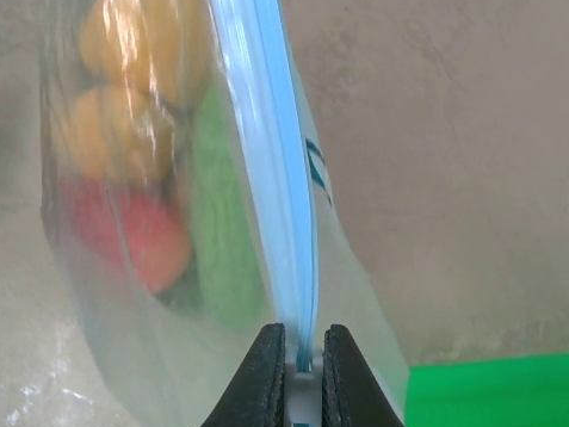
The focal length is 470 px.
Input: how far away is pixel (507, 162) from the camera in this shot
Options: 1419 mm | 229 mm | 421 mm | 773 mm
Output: 421 mm
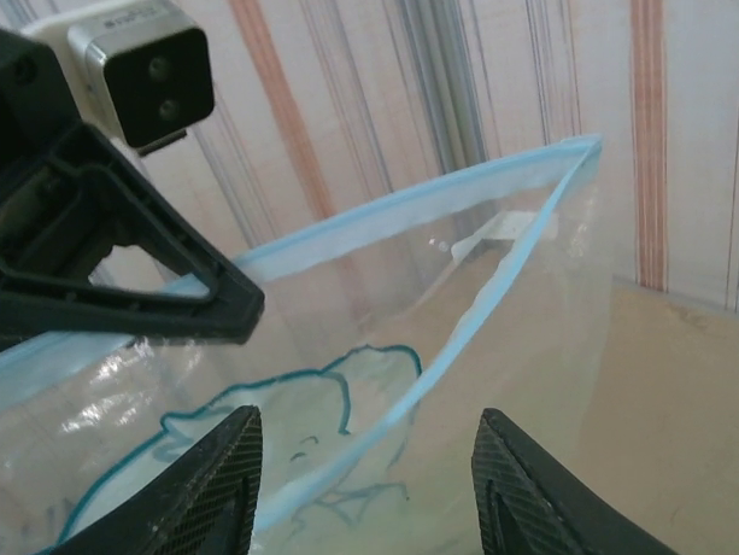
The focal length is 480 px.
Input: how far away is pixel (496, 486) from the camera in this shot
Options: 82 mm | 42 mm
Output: 82 mm
